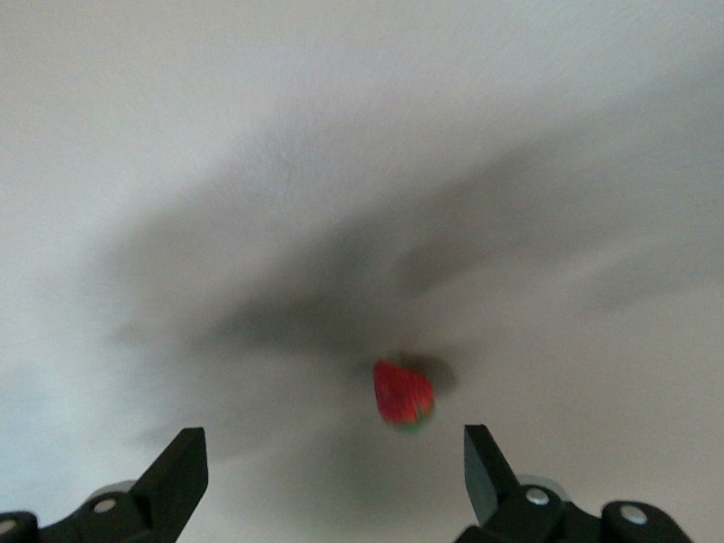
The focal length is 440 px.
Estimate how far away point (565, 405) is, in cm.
23.0
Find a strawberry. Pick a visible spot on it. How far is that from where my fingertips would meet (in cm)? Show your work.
Where the fingertips would meet: at (336, 432), depth ≈ 16.4 cm
Strawberry: at (403, 390), depth ≈ 22.3 cm
Ahead = object depth - fingertip depth = 22.3 - 16.4 = 5.9 cm
Right of the fingertips ≈ 3.0 cm
Down from the fingertips ≈ 0.0 cm
Straight-line distance = √(ahead² + right² + down²) = √(5.9² + 3.0² + 0.0²) = 6.6 cm
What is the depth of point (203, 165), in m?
0.22
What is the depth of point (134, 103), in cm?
21.4
